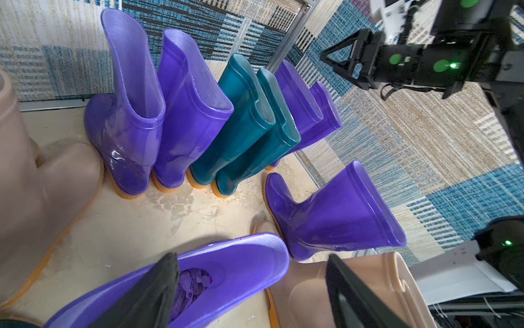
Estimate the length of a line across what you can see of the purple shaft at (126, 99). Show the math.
Physical size ≈ 25.4 cm
Edge pixels: (113, 179), (139, 24)
Size in the image = √((139 - 113)² + (179 - 24)²) = 157 px
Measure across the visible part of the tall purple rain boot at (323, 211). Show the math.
Physical size ≈ 26.7 cm
Edge pixels: (274, 219), (384, 202)
Size in the image = √((384 - 274)² + (219 - 202)²) = 111 px
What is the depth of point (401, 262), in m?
0.268
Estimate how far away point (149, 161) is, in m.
0.268
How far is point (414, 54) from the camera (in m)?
0.284
